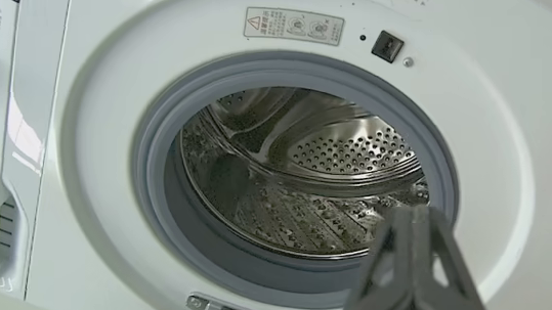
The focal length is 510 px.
Q: Estimate how far from the lens the spot at column 179, row 175 is.
A: 60.7 cm
Q: Estimate how far from the lens the spot at column 381, row 85 is.
A: 46.3 cm
Q: Estimate how far from the lens the spot at column 534, row 89 is.
A: 40.7 cm
Q: Estimate how far from the lens the spot at column 475, row 226 is.
A: 52.3 cm
Q: Estimate how far from the lens the spot at column 255, row 128 is.
A: 97.1 cm
Q: Estimate how far from the lens the spot at column 270, row 96 is.
A: 92.0 cm
Q: What distance is there between the spot at column 475, row 226 and the spot at column 255, row 128?
A: 52.9 cm
